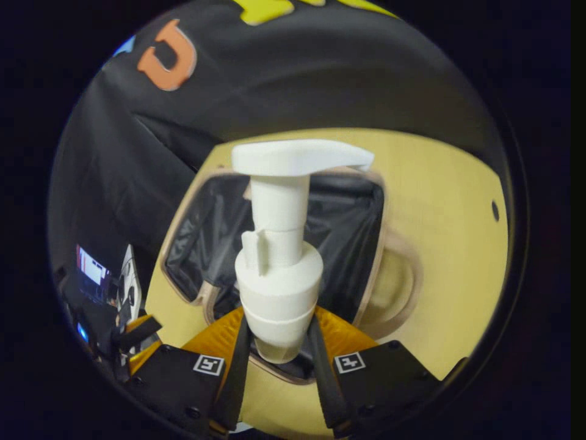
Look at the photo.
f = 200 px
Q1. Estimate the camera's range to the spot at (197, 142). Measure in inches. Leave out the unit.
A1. 21.5

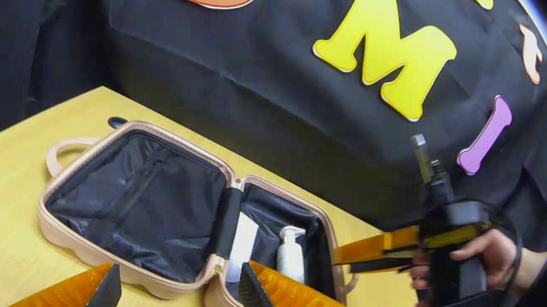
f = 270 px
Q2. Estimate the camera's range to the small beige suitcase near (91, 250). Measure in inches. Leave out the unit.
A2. 7.9

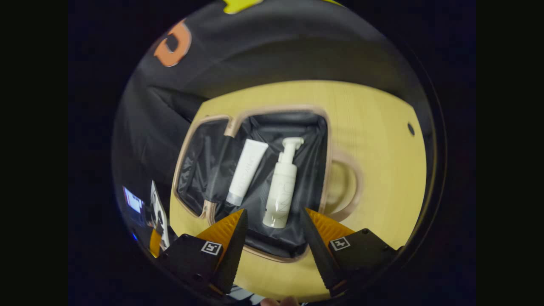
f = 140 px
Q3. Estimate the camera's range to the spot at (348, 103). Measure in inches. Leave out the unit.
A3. 12.5

